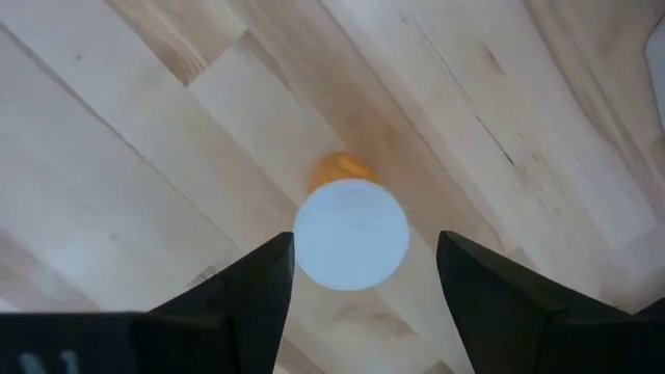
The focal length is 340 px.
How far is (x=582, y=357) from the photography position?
0.163 feet

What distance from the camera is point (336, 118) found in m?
0.177

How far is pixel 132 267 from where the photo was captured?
0.653ft

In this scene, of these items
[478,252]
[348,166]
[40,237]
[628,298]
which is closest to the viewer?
[478,252]

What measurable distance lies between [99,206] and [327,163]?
131 millimetres

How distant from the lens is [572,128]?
7.21 inches

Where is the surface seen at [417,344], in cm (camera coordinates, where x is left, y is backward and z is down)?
(-5.5, -22.6, 10.6)

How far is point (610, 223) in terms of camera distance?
20.3 cm

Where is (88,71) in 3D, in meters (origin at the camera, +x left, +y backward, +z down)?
(0.123, -0.164, -0.058)

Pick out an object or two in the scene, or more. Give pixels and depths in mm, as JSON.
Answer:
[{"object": "orange bottle", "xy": [351, 231], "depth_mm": 117}]

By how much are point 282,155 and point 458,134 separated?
0.097 metres

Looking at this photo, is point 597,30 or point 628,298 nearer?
point 597,30

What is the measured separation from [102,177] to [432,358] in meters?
0.236

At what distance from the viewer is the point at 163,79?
0.548 ft

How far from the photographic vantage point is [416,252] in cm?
20.4

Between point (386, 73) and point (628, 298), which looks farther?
point (628, 298)

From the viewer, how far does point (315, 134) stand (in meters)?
0.179

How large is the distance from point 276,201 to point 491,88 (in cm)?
13.1
